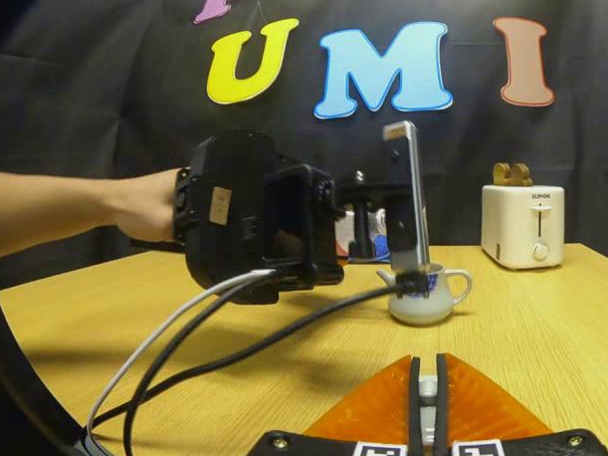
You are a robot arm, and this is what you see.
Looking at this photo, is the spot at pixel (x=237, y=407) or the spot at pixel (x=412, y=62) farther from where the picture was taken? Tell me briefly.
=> Probably the spot at pixel (x=412, y=62).
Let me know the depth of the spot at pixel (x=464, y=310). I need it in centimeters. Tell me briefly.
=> Looks like 34.1 cm.
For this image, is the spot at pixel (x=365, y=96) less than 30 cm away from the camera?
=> No
